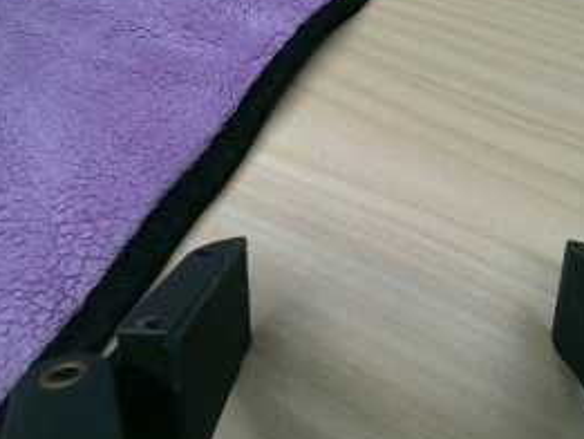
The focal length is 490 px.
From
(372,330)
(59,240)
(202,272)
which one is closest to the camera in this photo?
(202,272)

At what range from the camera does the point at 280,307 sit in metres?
0.11

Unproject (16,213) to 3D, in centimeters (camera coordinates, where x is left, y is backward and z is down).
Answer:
(6.9, -13.3, -0.1)

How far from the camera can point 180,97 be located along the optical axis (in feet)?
0.49

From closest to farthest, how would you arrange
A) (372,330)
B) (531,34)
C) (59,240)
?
1. (372,330)
2. (59,240)
3. (531,34)

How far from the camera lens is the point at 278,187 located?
0.421ft

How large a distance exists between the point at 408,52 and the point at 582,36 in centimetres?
5.7

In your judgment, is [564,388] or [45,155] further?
[45,155]

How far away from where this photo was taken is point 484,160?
12.5 centimetres

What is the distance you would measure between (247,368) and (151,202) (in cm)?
5.1

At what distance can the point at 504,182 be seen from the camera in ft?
0.40

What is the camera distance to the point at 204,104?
147 millimetres

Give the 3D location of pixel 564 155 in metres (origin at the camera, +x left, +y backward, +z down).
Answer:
(-0.074, -0.123, -0.017)

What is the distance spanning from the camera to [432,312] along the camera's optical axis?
105 mm

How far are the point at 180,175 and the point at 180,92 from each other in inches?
1.23

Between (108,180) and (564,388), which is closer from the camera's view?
(564,388)

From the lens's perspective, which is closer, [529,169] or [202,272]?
[202,272]

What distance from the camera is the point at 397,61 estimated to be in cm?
14.9

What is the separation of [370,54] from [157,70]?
66 millimetres

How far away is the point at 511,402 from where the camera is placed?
93mm

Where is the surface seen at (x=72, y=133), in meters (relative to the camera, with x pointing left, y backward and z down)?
(0.061, -0.146, -0.024)

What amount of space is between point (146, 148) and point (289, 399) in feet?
0.26
